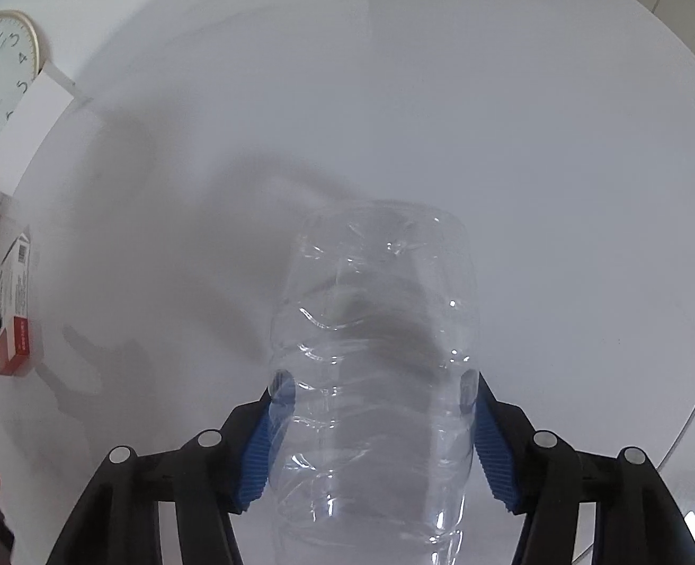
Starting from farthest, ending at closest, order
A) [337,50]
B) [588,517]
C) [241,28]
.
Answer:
1. [241,28]
2. [337,50]
3. [588,517]

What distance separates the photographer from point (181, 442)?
0.461 ft

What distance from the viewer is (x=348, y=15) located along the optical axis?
0.189 m

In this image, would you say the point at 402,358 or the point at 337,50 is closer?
the point at 402,358

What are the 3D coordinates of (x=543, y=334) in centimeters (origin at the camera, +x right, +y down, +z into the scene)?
(8.1, 2.1, 11.7)

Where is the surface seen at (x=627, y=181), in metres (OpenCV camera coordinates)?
(0.148, -0.057, 0.121)

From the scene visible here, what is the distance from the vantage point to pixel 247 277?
0.497 ft

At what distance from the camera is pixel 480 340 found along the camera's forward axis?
0.123 metres

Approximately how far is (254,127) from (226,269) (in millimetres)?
87

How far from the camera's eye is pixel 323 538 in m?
0.114

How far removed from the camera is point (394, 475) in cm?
11.5

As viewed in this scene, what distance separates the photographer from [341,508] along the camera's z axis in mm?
116

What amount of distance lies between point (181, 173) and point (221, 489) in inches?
7.15

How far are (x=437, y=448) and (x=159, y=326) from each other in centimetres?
15.2

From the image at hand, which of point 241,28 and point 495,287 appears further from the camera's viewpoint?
point 241,28

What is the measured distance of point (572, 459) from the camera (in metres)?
0.059

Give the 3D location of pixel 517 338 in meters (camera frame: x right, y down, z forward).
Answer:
(0.069, 0.023, 0.120)

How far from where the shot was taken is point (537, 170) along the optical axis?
0.437 ft

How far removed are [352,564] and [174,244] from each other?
0.619 ft

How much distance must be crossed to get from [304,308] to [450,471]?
93 mm

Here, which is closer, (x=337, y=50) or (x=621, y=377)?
(x=621, y=377)

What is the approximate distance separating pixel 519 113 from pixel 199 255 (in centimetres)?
18.7

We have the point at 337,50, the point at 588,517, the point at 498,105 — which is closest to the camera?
the point at 588,517
